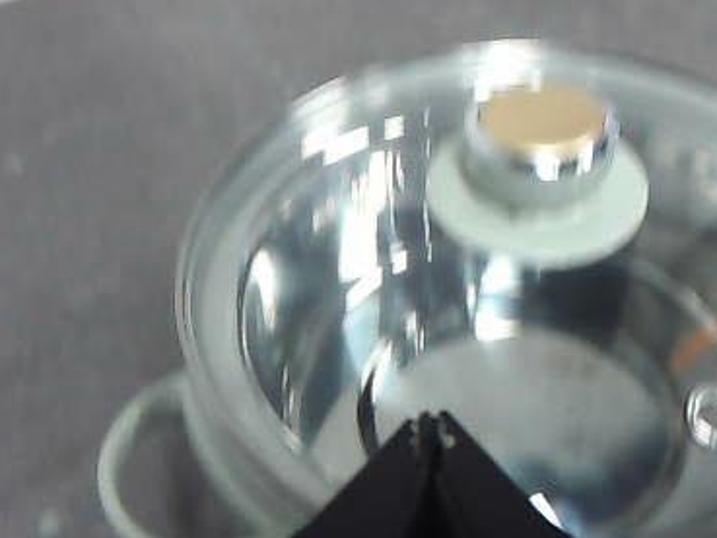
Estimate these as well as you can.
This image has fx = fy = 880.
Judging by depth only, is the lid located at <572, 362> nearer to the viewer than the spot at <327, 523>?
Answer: Nope
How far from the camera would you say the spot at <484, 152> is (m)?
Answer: 0.253 metres
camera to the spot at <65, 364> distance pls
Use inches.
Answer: 18.0 inches
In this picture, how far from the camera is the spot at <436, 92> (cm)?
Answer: 36.3 centimetres
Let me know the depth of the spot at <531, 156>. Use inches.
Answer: 9.6 inches
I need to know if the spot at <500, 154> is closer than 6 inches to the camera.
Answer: Nope
